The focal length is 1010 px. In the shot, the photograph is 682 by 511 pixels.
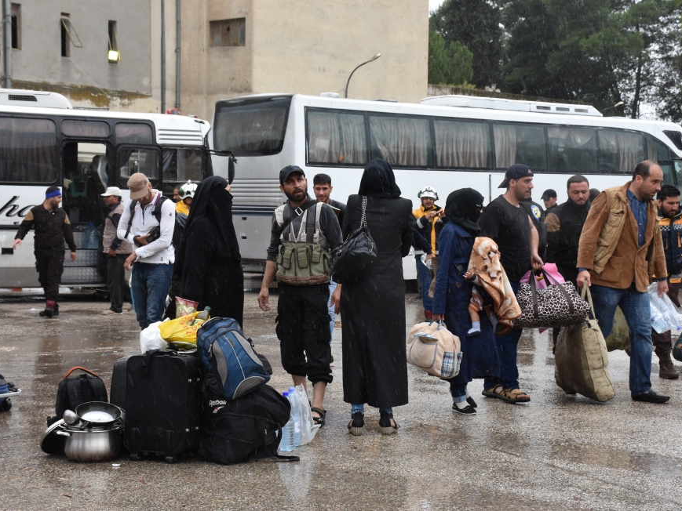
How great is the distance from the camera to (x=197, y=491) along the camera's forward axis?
17.9ft

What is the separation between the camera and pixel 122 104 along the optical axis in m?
34.1

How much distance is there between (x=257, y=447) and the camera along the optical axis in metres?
6.08

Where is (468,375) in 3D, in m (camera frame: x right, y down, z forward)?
(0.97, 0.90, 7.62)

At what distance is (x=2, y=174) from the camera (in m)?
17.0

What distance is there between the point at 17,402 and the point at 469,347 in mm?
3573

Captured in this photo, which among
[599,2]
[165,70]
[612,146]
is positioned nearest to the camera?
[612,146]

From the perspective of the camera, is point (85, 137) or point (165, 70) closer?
point (85, 137)

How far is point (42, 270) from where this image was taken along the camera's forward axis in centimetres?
1487

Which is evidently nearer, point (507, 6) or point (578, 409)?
point (578, 409)

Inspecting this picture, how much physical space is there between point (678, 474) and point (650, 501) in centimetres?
65

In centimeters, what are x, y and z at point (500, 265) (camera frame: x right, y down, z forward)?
(120, 7, 762)

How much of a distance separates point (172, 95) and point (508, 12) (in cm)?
3926

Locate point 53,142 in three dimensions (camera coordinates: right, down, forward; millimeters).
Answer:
(-4946, -1953, 17428)

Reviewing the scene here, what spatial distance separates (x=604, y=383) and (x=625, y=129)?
640 inches

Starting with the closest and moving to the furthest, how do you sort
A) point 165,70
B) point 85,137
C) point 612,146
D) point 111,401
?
point 111,401, point 85,137, point 612,146, point 165,70

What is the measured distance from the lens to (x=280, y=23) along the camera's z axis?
36.5 metres

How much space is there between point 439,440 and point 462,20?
66780 mm

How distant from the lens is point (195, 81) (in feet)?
122

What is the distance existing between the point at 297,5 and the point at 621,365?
28.8 metres

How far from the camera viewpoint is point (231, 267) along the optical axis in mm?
7270

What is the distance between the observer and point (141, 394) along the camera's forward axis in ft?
20.1

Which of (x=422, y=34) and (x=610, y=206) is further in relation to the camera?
(x=422, y=34)
